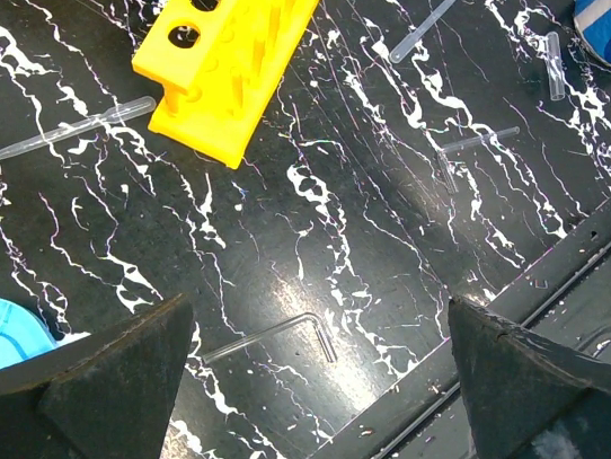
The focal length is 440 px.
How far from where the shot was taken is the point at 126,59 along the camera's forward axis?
38.0 cm

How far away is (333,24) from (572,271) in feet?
1.109

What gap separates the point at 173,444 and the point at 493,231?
1.080ft

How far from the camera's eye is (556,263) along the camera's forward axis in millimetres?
420

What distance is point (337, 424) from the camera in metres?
0.345

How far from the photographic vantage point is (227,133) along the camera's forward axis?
366mm

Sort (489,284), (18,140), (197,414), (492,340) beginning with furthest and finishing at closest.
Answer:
(489,284), (18,140), (197,414), (492,340)

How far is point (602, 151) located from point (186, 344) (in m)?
0.486

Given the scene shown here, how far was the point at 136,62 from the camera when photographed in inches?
11.25

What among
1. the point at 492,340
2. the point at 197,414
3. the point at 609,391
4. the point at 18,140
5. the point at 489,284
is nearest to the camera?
the point at 609,391

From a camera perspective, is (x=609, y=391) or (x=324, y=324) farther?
(x=324, y=324)

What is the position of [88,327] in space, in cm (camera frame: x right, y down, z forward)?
(-16.1, 7.3, 32.9)

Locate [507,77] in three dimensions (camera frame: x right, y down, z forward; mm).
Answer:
(210, -158, 450)

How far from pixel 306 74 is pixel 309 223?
0.140 metres

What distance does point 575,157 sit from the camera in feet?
1.461

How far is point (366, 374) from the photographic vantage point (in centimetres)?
35.8

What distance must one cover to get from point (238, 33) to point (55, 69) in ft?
0.524

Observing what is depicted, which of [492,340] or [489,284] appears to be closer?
[492,340]

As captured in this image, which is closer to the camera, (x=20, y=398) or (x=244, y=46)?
(x=20, y=398)

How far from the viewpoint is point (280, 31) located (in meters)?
0.389

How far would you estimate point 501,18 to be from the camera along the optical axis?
18.33 inches

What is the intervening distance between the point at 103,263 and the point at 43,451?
0.961 ft

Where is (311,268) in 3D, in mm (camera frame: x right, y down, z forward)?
(5, 33, 369)
